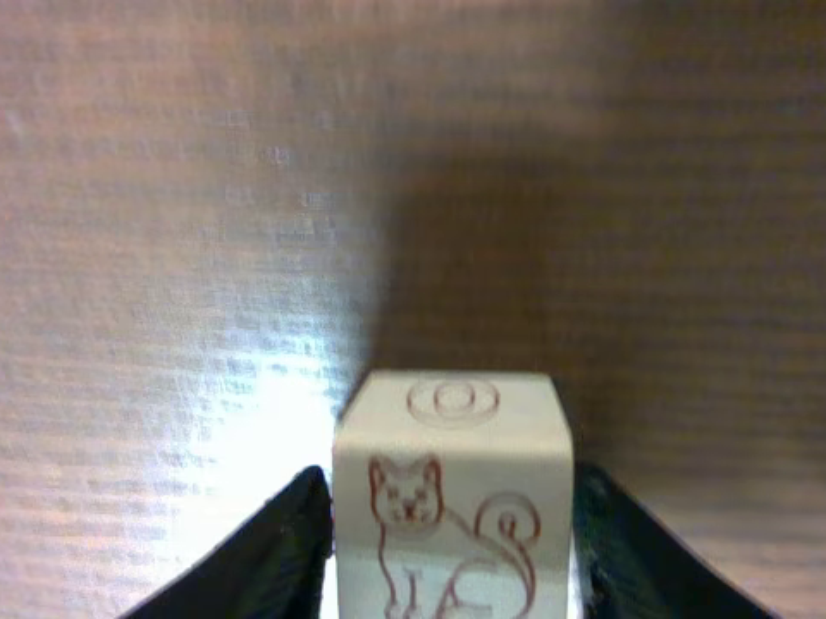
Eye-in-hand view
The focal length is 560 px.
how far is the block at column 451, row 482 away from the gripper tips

Roughly 1.1 in

